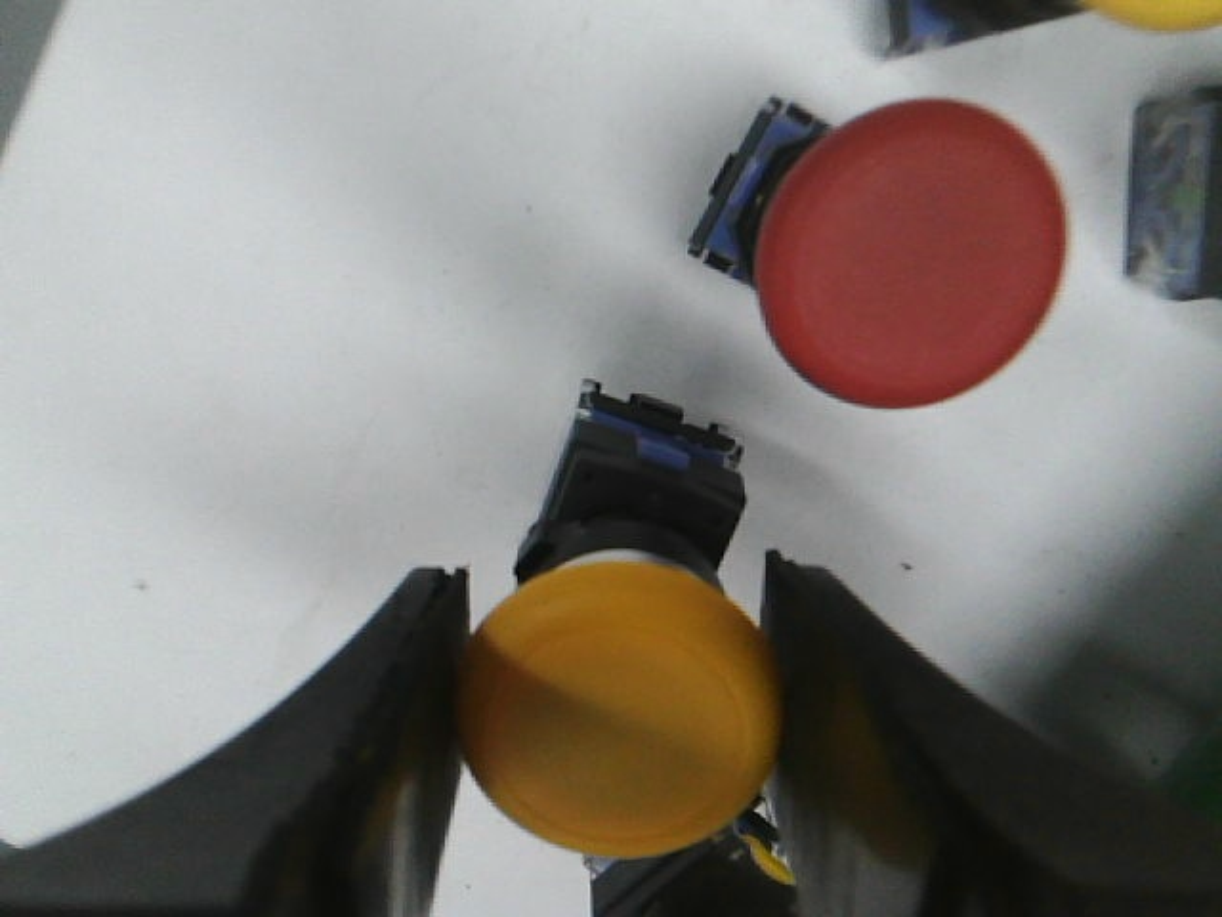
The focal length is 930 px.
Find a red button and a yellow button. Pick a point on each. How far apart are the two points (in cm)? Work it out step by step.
Red button: at (909, 253), depth: about 11.5 cm
Yellow button: at (621, 688), depth: about 10.6 cm
Gap in the image plane: about 6.2 cm
Depth gap = 11.5 - 10.6 = 0.9 cm
Total distance = sqrt(gap in the image plane^2 + depth gap^2) = sqrt(6.2^2 + 0.9^2) = 6.3 cm
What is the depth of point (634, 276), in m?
0.189
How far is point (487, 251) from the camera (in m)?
0.187
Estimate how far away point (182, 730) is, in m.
0.218
